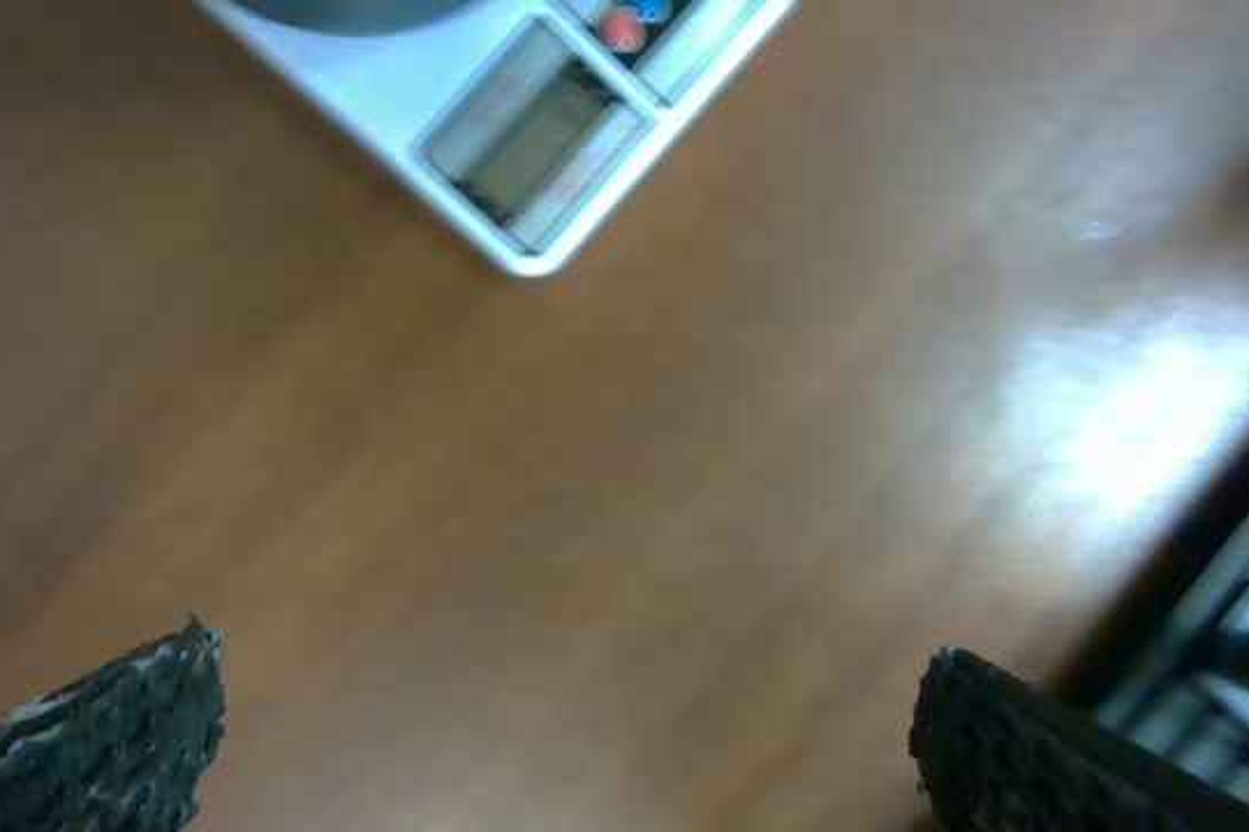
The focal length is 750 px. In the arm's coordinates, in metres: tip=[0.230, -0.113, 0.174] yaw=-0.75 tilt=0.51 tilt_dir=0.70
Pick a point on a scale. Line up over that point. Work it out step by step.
Scale: at (521, 105)
Where the gripper would land: (545, 529)
Offset right in the picture ≈ -0.011 m
Offset up in the picture ≈ 0.153 m
Picture right, in the arm's axes = (cos(yaw), sin(yaw)) = (cos(-0.75), sin(-0.75)) = (0.732, -0.682)
Picture up, in the arm's axes = (-sin(yaw), cos(yaw)) = (0.682, 0.732)
Move = offset right * picture right + offset up * picture up = -0.011 * (0.732, -0.682) + 0.153 * (0.682, 0.732) = (0.096, 0.119) m
New position = tip + move = (0.230, -0.113) + (0.096, 0.119) = (0.326, 0.006) m
Distance to move = sqrt(0.096^2 + 0.119^2) = 0.153 m
Lined up to begin with (within 0.02 m)? 0.153 >= 0.02, so no
